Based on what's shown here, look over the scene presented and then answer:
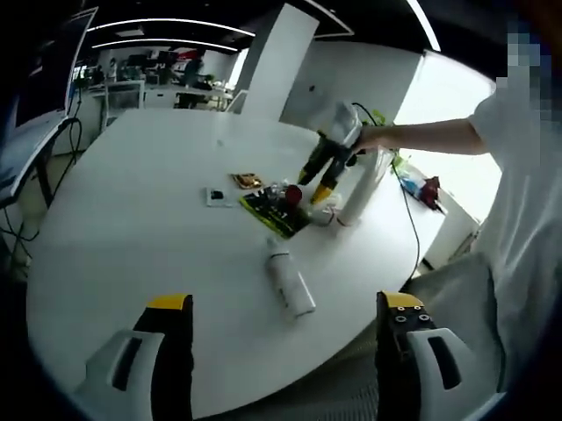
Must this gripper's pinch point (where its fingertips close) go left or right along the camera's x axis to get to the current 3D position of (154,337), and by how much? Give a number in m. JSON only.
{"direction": "left", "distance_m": 0.055}

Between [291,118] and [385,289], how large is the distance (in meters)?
3.873

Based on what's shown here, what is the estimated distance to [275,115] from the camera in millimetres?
2944

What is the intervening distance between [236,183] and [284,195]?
108 millimetres

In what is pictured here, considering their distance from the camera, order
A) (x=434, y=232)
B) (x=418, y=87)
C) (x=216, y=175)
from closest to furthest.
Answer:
(x=216, y=175)
(x=434, y=232)
(x=418, y=87)

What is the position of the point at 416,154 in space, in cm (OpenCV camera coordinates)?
(178.0, -75.5, 198.1)

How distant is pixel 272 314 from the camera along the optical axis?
0.190 meters

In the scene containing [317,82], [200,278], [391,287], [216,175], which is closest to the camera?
[200,278]

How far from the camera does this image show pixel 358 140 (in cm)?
31.8

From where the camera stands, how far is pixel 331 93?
9.133 feet

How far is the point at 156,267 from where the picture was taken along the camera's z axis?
17.8cm

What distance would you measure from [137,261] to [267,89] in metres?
3.093

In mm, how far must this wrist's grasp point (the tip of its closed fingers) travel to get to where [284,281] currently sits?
89

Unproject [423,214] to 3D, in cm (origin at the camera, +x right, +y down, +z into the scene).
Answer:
(71.8, 2.0, 77.2)

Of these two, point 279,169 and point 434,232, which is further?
point 434,232

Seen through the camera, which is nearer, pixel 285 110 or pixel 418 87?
pixel 418 87

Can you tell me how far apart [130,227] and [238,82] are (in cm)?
329.2

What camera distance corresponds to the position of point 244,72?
2398 mm

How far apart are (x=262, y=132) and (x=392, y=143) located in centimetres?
66.7

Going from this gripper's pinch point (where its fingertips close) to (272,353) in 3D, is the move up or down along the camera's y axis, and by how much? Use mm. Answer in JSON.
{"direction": "down", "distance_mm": 97}

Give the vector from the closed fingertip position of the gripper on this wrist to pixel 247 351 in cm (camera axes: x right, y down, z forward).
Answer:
(-3.6, 9.1, 2.1)

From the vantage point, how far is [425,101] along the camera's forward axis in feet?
5.473

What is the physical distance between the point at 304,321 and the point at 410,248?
404mm

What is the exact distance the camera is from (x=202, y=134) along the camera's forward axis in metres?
0.565

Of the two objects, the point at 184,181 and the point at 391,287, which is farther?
the point at 184,181

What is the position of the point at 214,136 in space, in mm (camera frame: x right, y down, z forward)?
(-247, -260, 584)

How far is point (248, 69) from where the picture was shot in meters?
2.299
